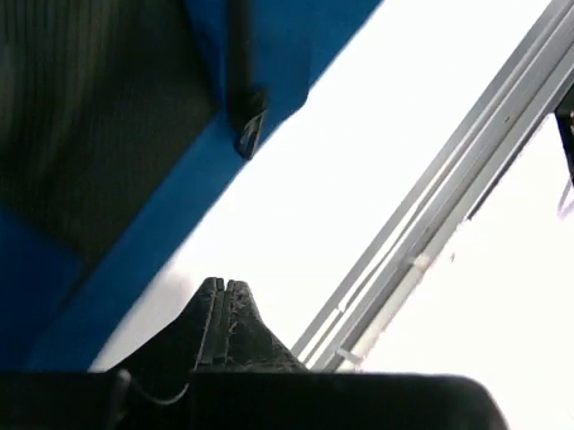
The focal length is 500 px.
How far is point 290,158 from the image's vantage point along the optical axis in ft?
0.68

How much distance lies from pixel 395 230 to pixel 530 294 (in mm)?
152

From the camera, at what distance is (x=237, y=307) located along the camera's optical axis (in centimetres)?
11.6

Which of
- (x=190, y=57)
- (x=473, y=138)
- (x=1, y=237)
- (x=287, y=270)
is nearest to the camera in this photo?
(x=1, y=237)

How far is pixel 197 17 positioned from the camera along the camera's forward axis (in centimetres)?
16.4

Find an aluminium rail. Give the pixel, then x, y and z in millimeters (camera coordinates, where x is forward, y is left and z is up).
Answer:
(457,182), at (277, -91, 17)

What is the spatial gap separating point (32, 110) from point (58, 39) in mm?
20

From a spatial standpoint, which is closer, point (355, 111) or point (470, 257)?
point (355, 111)

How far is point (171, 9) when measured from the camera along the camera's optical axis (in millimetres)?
160

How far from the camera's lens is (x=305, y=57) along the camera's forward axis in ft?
0.63

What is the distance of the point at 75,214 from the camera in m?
0.15

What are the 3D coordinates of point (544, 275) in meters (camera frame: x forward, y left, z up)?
(0.356, -0.178, -0.042)

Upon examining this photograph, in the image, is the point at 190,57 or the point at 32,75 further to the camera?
the point at 190,57

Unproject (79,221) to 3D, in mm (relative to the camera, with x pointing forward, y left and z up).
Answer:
(155, 67, -2)

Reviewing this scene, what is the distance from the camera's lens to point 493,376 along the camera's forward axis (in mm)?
346

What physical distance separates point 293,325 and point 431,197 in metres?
0.10

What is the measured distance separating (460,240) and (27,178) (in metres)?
0.23

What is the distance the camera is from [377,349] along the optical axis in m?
0.27

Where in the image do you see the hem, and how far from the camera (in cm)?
(154, 225), 17.5 cm
